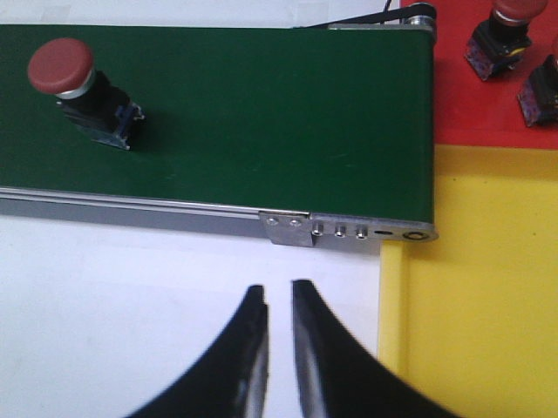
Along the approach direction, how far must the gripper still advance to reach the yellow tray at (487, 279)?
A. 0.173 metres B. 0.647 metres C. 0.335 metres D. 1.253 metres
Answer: A
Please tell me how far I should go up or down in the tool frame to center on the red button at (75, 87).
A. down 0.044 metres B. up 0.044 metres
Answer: B
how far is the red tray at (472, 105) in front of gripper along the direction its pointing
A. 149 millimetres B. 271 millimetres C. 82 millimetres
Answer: B
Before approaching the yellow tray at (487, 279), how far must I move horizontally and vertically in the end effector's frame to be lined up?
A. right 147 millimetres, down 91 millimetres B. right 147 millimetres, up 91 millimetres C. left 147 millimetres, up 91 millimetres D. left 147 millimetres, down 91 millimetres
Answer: A
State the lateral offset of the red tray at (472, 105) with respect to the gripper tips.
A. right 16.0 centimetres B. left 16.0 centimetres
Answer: A
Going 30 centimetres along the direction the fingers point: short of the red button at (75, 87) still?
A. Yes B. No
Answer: B
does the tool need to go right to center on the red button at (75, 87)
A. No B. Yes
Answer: A
